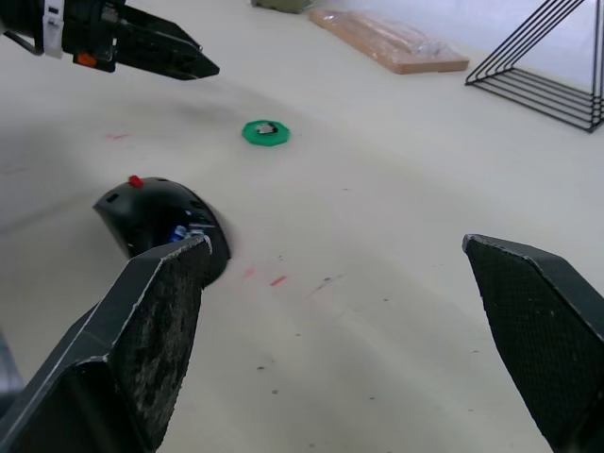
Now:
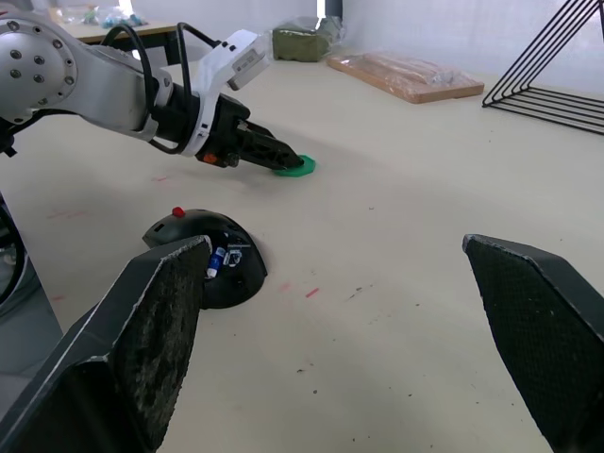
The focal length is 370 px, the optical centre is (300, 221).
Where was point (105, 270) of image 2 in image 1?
[46, 241]
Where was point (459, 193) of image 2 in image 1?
[436, 179]
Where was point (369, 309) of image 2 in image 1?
[337, 303]
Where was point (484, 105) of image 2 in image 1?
[467, 83]
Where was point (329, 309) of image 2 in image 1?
[296, 300]
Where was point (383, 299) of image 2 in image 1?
[353, 293]
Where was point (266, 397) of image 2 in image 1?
[223, 400]
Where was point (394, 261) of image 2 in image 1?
[367, 251]
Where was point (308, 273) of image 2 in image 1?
[275, 258]
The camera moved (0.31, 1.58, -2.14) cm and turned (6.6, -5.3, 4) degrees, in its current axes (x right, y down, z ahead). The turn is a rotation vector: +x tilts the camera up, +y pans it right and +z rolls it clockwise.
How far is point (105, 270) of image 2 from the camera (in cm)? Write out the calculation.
Match in image 1: (46, 241)
Lens distortion: small
With the camera's turn undone = (46, 241) rotated by (-6.6, 5.3, -4) degrees = (93, 298)
Disparity in y = 298 - 270 = 28 px
Pixels from centre = 298 - 221 = 77 px
Depth = (focal length * move down - pixels from centre * move ahead) / disparity = (370 * 1.58 - 77 * (-2.14)) / 28 = (584.6 - (-164.78)) / 28 = 749.38 / 28 = 26.8 cm
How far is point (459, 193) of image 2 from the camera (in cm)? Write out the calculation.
Match in image 1: (436, 179)
Lens distortion: small
With the camera's turn undone = (436, 179) rotated by (-6.6, 5.3, -4) degrees = (473, 210)
Disparity in y = 210 - 193 = 17 px
Pixels from centre = 210 - 221 = -11 px
Depth = (focal length * move down - pixels from centre * move ahead) / disparity = (370 * 1.58 - (-11) * (-2.14)) / 17 = (584.6 - 23.54) / 17 = 561.06 / 17 = 33.0 cm
